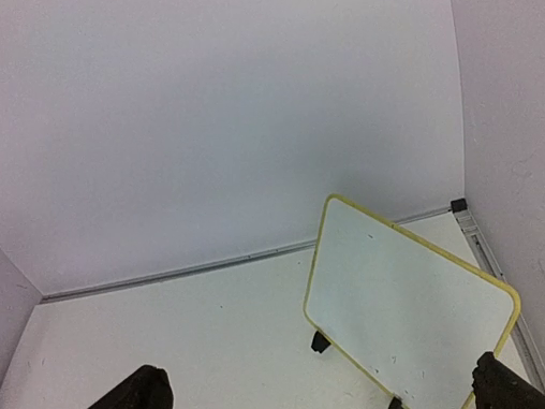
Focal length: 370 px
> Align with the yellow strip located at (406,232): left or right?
To center on the yellow strip located at (406,232), the arm must translate right.
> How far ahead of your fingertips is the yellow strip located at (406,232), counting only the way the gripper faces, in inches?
Along the tool axis, the yellow strip located at (406,232) sits beyond the tool tip by 11.4 inches.
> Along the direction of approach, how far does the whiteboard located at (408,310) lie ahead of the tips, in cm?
Moving straight along its axis, the tool tip reaches the level of the whiteboard located at (408,310) after 24.6 centimeters.
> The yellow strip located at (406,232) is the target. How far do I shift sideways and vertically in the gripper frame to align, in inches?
The in-plane displacement from the gripper axis to the yellow strip located at (406,232) amounts to 3.8 inches to the right and 4.9 inches down.
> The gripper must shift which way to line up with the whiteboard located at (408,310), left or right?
With respect to the fingers, the whiteboard located at (408,310) is located on the right.
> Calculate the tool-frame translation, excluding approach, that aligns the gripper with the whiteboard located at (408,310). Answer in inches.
To center the whiteboard located at (408,310) on the tool axis, the gripper moves 4.0 inches to the right and 8.0 inches down.
